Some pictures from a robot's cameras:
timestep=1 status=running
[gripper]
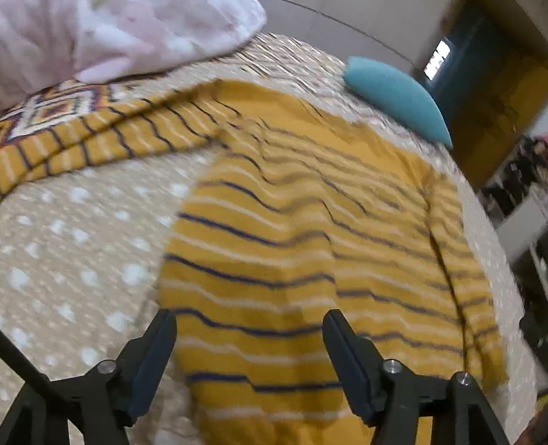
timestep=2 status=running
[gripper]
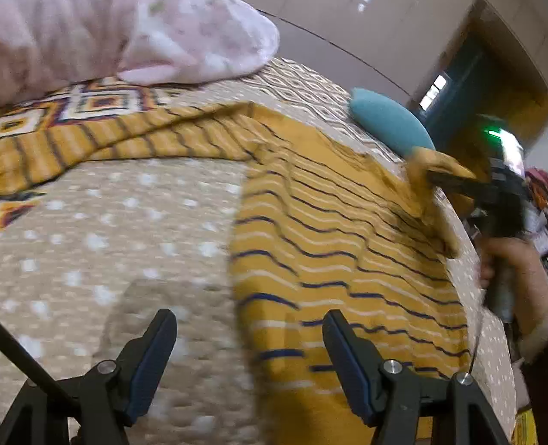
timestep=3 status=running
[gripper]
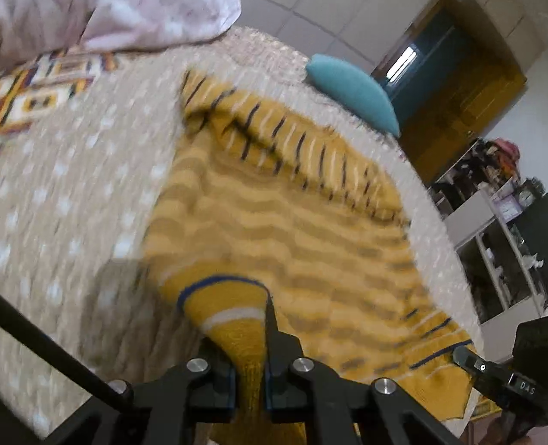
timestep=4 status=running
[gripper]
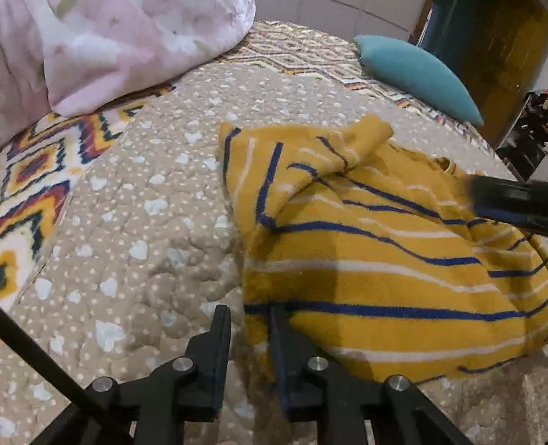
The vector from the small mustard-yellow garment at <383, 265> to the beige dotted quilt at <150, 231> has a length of 14 cm.
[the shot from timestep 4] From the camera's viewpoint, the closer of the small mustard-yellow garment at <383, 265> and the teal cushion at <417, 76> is the small mustard-yellow garment.
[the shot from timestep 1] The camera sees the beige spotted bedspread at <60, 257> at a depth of 14 cm.
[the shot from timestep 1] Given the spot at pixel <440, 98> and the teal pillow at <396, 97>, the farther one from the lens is the spot at pixel <440, 98>.
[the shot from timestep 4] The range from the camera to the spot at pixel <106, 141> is 22 cm.
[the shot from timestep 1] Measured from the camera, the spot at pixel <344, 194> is 29 cm away.
